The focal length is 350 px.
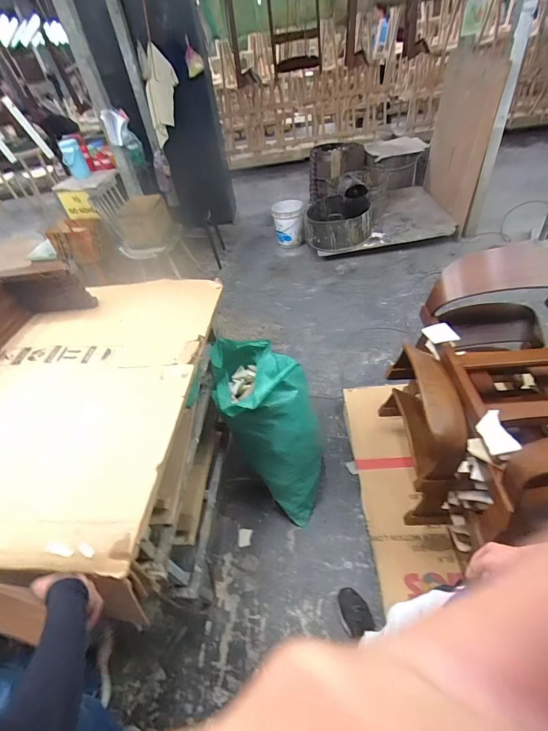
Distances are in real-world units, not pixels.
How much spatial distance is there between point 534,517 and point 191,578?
1021mm

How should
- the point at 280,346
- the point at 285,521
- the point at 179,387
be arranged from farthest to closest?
the point at 280,346 → the point at 285,521 → the point at 179,387

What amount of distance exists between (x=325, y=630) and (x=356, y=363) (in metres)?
1.387

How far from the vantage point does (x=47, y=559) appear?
0.721 metres

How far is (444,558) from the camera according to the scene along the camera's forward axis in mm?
1262

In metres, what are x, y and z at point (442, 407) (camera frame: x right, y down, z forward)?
(0.506, 0.127, 1.059)

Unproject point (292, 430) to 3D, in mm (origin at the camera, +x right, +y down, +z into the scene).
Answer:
(73, 260, 1405)

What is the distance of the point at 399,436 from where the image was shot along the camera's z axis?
1655 millimetres

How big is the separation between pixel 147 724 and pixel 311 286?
2625mm

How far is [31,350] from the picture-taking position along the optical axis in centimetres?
125.3

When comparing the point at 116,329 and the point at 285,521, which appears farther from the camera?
the point at 285,521

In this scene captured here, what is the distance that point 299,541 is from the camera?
1.495 metres

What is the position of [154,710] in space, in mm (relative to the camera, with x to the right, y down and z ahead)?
(-400, 1152, 1175)

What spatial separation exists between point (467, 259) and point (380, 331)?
1050 millimetres

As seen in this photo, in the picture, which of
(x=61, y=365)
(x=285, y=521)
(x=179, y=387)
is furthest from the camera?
(x=285, y=521)

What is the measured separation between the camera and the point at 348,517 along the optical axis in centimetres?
151.9

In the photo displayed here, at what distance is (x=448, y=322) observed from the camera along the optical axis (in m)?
1.323

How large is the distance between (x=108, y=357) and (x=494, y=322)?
1.427 meters

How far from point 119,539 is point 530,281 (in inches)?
57.49

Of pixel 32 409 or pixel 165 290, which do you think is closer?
pixel 32 409

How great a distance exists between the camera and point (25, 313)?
135.0cm

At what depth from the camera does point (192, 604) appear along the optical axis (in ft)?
3.855
